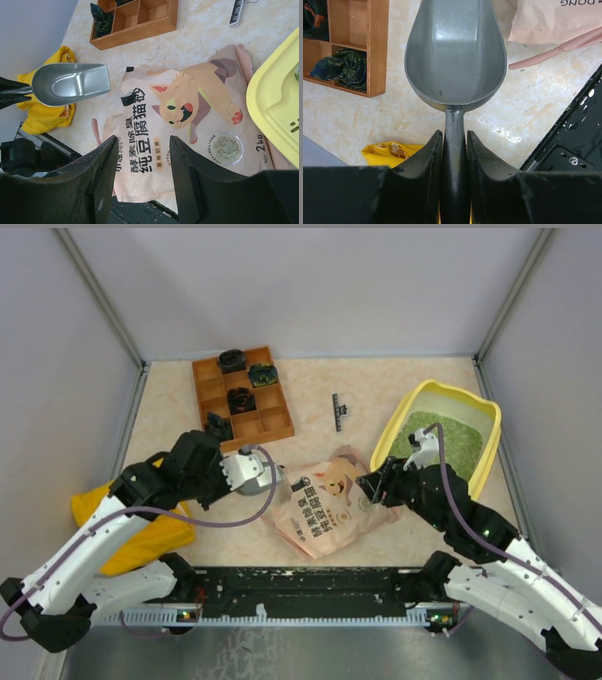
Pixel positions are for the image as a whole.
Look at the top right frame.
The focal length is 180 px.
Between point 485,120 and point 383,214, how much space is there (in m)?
0.32

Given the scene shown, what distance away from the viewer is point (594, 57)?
266mm

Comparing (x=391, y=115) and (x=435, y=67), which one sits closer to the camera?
(x=435, y=67)

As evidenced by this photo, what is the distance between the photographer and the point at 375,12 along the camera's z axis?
30.8 centimetres

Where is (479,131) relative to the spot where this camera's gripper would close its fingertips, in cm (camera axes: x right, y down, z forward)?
(4.7, 1.9, 20.6)

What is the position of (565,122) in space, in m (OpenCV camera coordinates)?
(0.185, 0.017, 0.303)

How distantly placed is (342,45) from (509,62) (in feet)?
0.99

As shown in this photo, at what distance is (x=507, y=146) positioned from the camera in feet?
1.14

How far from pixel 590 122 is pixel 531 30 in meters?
0.18

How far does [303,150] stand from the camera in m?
0.55

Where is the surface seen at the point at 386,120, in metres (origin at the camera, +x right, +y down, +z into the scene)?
(-0.156, 0.018, 0.415)

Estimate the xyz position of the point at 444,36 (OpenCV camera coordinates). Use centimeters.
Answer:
(-1.0, -7.4, 17.8)

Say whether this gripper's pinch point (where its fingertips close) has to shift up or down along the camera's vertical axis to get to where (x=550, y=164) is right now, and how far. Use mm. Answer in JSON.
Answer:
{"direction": "down", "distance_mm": 76}

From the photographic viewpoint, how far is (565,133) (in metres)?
0.31

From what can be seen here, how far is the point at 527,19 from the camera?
21.2 centimetres

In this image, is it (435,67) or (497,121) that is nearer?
(435,67)

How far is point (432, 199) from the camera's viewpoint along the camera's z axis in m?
0.08

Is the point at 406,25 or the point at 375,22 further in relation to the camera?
the point at 406,25

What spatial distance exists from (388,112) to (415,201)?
379 mm

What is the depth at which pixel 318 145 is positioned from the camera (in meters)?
0.52

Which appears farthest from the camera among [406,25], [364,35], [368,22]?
[364,35]

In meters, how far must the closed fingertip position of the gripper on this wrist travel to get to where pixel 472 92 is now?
0.04

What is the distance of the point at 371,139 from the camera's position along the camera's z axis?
0.45 meters

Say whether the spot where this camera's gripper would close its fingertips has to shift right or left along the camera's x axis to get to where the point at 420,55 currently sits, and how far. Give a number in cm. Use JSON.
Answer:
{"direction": "left", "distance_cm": 3.2}

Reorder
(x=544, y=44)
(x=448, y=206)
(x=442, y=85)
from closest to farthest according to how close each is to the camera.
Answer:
1. (x=448, y=206)
2. (x=442, y=85)
3. (x=544, y=44)
